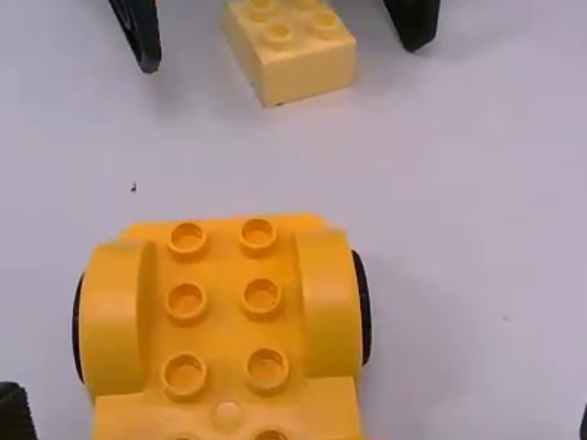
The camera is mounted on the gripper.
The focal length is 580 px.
In the wrist camera image, pointing straight at the studded yellow plastic block @ <292, 43> requires the gripper to move up.
Compared with the fingertips, the studded yellow plastic block @ <292, 43> sits off to the side by 4 millimetres to the left.
Ignoring sideways offset, the studded yellow plastic block @ <292, 43> is ahead of the fingertips along the tool axis by 116 millimetres.
